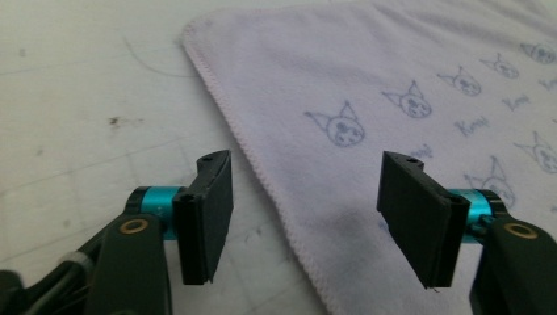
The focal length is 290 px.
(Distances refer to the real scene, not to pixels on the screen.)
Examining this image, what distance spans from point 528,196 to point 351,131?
0.10 meters

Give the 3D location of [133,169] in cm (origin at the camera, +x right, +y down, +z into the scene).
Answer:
(-5.5, 0.5, 10.8)

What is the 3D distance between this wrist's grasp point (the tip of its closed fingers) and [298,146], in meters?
0.02

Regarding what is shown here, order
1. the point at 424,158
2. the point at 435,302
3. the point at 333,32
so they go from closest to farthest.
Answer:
1. the point at 435,302
2. the point at 424,158
3. the point at 333,32

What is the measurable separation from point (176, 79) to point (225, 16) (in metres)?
0.06

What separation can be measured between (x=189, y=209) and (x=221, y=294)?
0.140 feet

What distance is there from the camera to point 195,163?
0.12 meters

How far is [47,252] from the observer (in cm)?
8.8

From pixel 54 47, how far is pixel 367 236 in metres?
0.16

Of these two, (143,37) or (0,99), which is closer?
(0,99)

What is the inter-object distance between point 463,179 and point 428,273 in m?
0.09

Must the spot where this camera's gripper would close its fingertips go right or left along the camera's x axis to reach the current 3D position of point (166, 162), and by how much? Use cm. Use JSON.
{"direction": "left", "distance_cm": 5.4}

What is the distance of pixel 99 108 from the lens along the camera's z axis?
0.392 feet

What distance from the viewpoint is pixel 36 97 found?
0.381 feet

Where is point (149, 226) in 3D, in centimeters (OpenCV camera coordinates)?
(-2.9, 1.6, 6.4)

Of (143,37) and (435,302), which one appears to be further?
(143,37)

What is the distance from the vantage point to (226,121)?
0.13 metres

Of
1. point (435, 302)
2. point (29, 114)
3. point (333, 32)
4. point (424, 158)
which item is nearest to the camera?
point (435, 302)

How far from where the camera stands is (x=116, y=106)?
12.2cm

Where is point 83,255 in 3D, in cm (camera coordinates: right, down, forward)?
(-4.3, 2.2, 6.3)

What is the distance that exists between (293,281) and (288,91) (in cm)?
9.3

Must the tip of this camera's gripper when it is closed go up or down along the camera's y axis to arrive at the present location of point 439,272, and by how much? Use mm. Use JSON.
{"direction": "down", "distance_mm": 21}

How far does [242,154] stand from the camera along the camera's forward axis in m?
0.12

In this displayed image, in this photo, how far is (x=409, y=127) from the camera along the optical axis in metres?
0.15

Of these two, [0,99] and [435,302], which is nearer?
[435,302]

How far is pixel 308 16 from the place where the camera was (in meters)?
0.19

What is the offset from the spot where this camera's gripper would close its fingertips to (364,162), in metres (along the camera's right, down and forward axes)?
(0.031, -0.005, 0.021)
